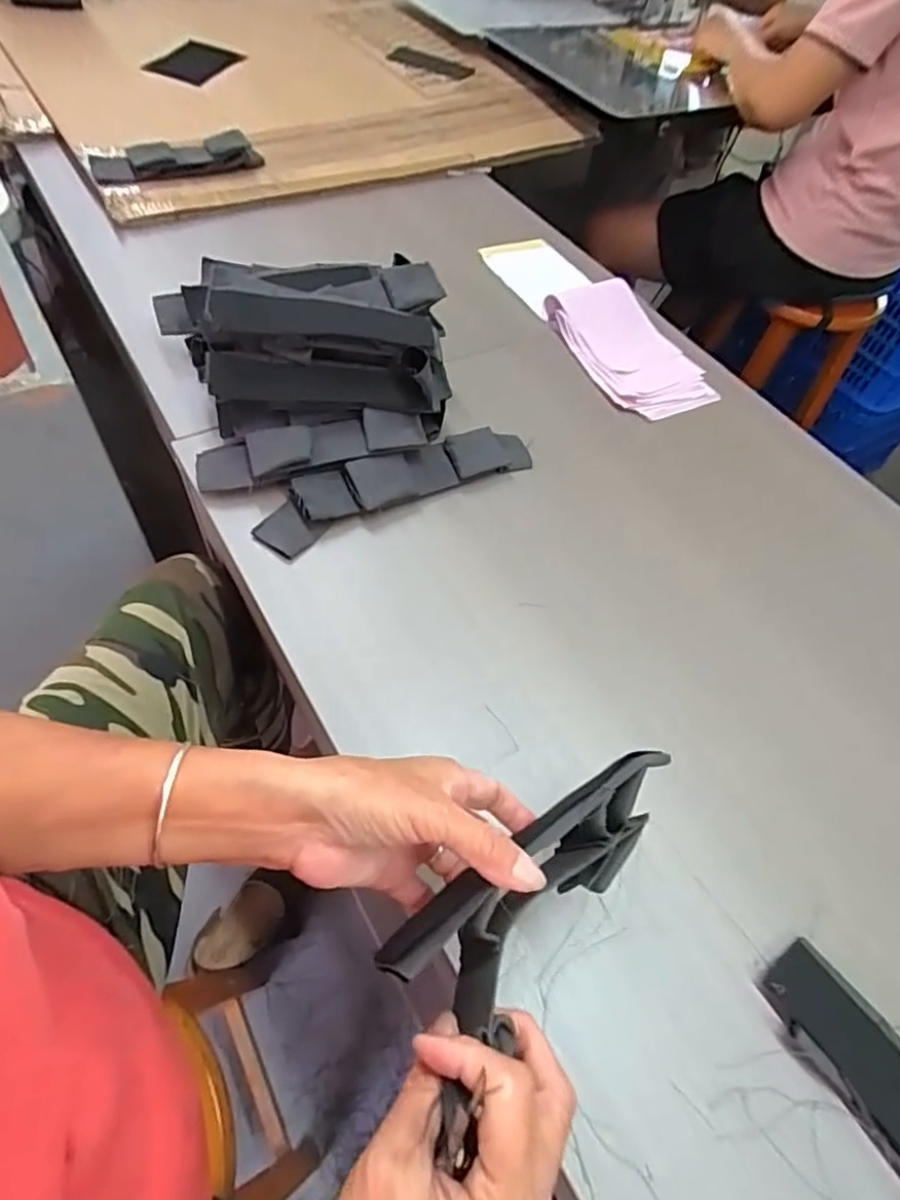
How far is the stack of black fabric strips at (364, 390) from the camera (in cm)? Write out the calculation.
Endpoints: (154, 299), (530, 467)
True span ≈ 37.8 cm
Apparent span = √((530 − 154)² + (467 − 299)²) = 412 px
Focal length ≈ 620 px
Depth = focal length × true span ÷ apparent span = 620 × 37.8 ÷ 412 = 56.9 cm
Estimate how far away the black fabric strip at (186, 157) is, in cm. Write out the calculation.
Endpoints: (89, 172), (254, 148)
True span ≈ 21.5 cm
Apparent span = √((254 − 89)² + (172 − 148)²) = 167 px
Depth = focal length × true span ÷ apparent span = 620 × 21.5 ÷ 167 = 79.8 cm
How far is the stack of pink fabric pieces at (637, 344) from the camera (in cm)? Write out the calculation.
Endpoints: (568, 289), (679, 413)
True span ≈ 18.8 cm
Apparent span = √((679 − 568)² + (413 − 289)²) = 166 px
Depth = focal length × true span ÷ apparent span = 620 × 18.8 ÷ 166 = 70.2 cm
